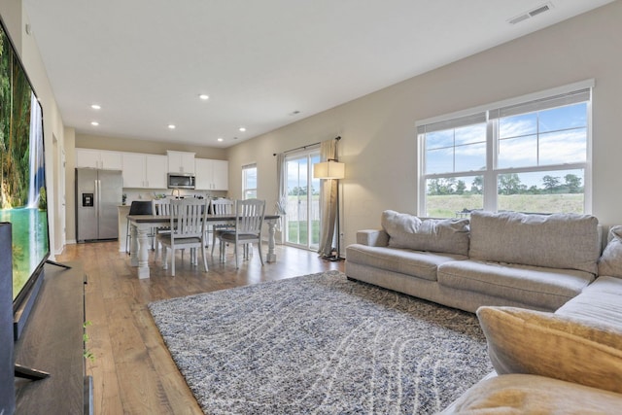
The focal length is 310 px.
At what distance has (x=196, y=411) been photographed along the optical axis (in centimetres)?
143

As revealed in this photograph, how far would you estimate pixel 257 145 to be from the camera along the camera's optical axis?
7457 millimetres

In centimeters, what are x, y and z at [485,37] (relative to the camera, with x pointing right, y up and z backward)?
(172, 168, -302)

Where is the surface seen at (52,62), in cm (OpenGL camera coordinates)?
(-294, 165, -349)

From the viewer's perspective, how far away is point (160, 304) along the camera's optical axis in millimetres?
2754

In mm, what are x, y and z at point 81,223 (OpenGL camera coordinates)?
(-5023, -340, -6676)

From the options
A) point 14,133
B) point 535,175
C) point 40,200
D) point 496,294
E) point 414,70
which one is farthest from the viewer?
point 414,70

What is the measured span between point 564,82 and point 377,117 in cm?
215

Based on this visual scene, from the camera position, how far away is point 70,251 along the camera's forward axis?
566cm

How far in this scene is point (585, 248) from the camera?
2332 millimetres

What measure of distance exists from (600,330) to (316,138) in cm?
529

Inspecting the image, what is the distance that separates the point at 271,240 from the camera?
4754 mm

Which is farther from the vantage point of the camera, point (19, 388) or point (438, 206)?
point (438, 206)

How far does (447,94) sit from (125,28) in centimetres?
344

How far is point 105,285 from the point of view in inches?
134

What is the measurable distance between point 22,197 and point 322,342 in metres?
1.76

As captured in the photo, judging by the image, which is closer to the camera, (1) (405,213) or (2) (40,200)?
(2) (40,200)

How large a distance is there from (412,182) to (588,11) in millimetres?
2187

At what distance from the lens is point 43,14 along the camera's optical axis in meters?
2.60

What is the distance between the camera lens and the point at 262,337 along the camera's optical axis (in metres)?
2.14

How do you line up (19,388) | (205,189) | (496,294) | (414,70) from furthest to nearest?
(205,189)
(414,70)
(496,294)
(19,388)

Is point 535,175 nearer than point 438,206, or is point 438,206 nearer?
point 535,175

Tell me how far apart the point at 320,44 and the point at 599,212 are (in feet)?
9.67
